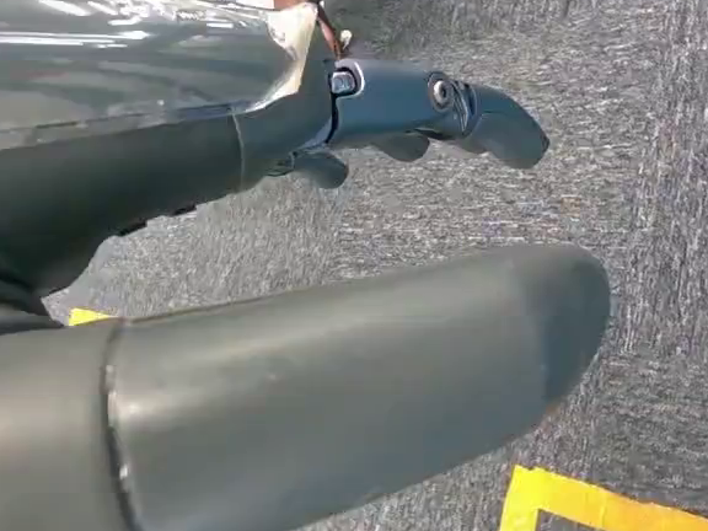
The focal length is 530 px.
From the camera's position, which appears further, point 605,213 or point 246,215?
point 246,215

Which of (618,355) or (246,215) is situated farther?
(246,215)

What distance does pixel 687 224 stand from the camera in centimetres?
52.0

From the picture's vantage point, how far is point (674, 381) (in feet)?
1.596

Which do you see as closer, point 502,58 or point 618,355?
point 618,355

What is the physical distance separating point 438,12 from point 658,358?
0.616 meters

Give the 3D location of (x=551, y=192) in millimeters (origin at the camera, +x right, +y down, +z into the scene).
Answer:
(244, -91, 629)

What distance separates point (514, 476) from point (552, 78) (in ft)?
1.639

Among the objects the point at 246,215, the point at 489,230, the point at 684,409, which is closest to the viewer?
the point at 684,409

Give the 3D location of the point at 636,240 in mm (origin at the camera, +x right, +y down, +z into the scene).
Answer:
(312, -28, 547)

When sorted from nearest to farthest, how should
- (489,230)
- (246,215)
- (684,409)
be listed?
(684,409), (489,230), (246,215)

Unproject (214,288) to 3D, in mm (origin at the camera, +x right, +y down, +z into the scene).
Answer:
(-239, 40, 956)

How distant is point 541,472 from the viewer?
1.765 feet

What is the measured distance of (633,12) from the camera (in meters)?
0.624

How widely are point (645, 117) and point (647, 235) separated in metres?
0.147

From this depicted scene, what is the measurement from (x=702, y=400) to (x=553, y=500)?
182 mm

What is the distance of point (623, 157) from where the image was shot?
0.582 meters

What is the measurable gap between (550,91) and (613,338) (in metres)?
0.334

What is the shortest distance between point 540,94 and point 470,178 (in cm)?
14.3

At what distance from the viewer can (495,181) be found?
687 millimetres

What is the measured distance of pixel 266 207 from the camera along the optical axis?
3.099ft

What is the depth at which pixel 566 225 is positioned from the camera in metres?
0.604

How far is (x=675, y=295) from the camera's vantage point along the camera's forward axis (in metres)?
0.507
